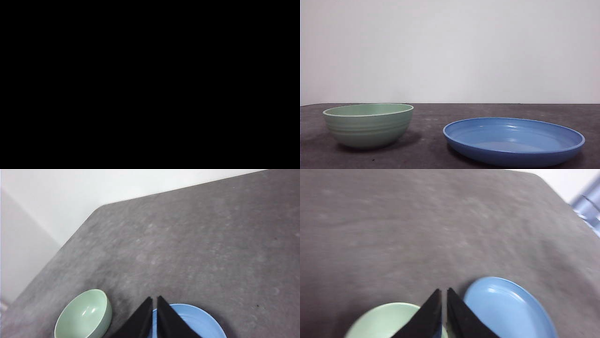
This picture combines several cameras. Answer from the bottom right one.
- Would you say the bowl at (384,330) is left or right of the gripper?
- For the bowl at (384,330), it's left.
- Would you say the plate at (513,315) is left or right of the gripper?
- For the plate at (513,315), it's right.
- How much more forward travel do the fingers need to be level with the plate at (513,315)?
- Roughly 26.9 centimetres.
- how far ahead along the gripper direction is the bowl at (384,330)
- I'd say 15.1 centimetres.
